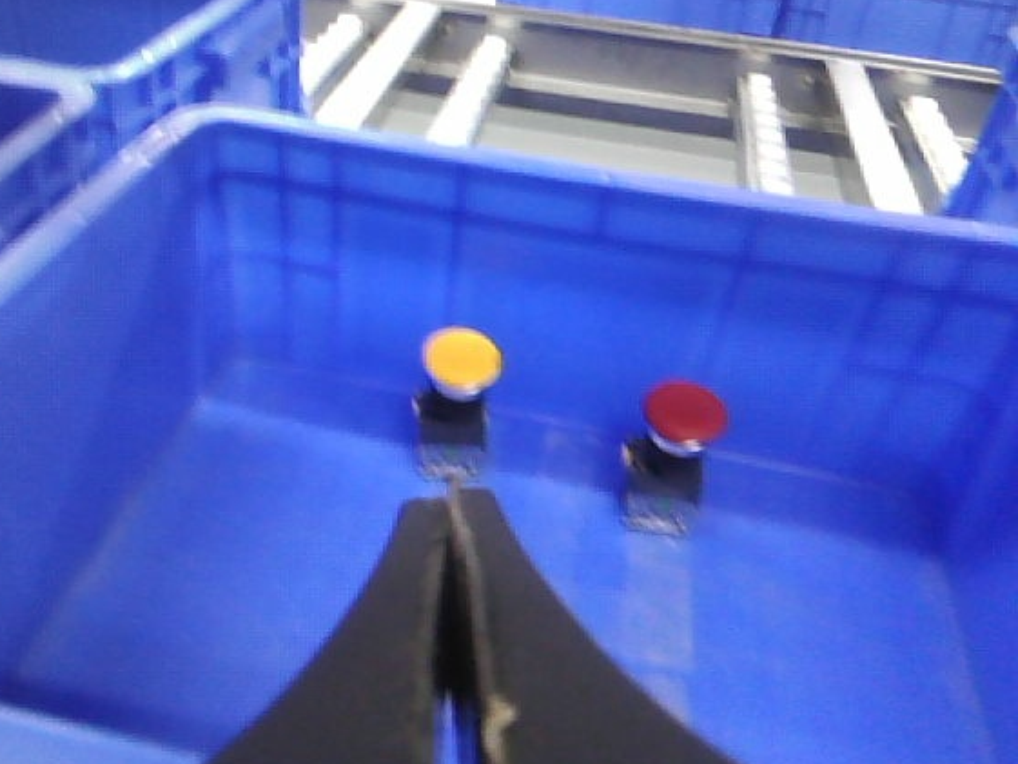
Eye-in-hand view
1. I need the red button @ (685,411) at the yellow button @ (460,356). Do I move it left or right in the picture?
left
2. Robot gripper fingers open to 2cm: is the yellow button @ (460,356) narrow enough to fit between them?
no
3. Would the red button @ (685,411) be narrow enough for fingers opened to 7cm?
yes
